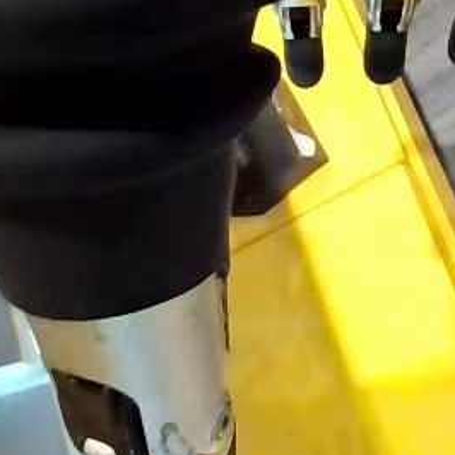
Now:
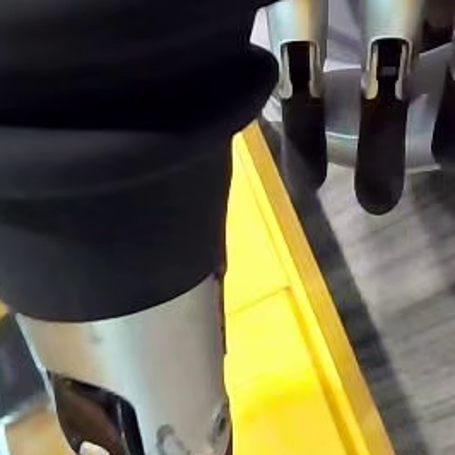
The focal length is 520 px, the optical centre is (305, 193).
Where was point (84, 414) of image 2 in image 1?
on the gripper
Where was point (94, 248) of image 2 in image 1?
on the gripper
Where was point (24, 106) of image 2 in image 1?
on the gripper
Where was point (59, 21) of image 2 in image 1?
on the gripper
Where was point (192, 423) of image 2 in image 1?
on the gripper
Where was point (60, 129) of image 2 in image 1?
on the gripper
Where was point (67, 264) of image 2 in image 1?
on the gripper
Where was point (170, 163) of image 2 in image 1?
on the gripper
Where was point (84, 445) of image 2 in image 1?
on the gripper
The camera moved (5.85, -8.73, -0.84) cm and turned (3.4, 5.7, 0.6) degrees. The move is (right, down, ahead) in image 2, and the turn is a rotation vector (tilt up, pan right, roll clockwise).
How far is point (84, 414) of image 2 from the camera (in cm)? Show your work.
Match in image 1: it moves with the camera, so can't triangulate
Depth by eye ~ 7.0 cm
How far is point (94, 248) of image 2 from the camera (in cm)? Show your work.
Match in image 1: it moves with the camera, so can't triangulate
Depth by eye ~ 5.5 cm
